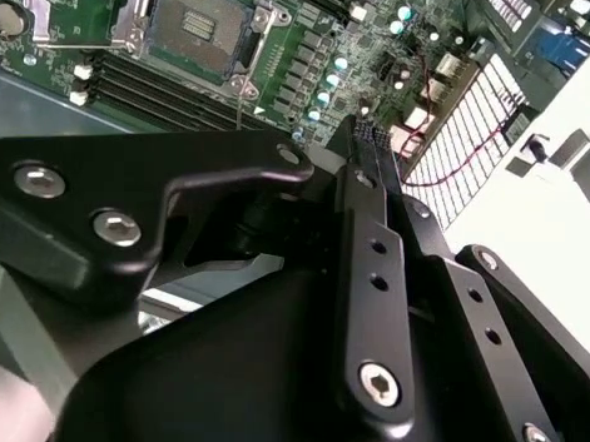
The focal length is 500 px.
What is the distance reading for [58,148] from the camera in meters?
0.085

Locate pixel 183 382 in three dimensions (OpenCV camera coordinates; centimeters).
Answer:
(-1.5, 2.1, 6.5)

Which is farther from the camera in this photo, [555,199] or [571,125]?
[555,199]

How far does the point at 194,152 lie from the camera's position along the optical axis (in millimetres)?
103

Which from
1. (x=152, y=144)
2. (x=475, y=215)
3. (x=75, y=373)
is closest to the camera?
(x=75, y=373)

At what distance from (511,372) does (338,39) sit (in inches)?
10.98

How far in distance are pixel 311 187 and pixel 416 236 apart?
2.8 cm

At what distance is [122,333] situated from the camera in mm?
76

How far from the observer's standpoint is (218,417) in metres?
0.063

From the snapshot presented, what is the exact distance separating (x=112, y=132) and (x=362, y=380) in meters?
0.345

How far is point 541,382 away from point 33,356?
9.9 cm

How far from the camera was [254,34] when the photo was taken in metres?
0.325

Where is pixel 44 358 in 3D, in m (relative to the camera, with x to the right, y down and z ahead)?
(-0.036, 0.020, 0.072)

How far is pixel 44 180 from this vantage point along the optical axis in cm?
7.8

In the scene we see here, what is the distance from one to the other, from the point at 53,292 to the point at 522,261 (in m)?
0.441

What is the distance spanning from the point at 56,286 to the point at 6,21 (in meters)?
0.331

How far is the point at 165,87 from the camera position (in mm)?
352

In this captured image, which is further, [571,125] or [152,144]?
[571,125]

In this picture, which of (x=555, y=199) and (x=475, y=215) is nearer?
(x=475, y=215)

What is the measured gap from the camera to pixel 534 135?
0.189m

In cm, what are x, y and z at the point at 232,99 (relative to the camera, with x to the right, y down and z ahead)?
(-4.3, -8.5, 35.4)

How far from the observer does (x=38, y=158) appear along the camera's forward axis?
0.081 meters

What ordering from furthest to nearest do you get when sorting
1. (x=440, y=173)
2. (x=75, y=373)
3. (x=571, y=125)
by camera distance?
(x=440, y=173) > (x=571, y=125) > (x=75, y=373)
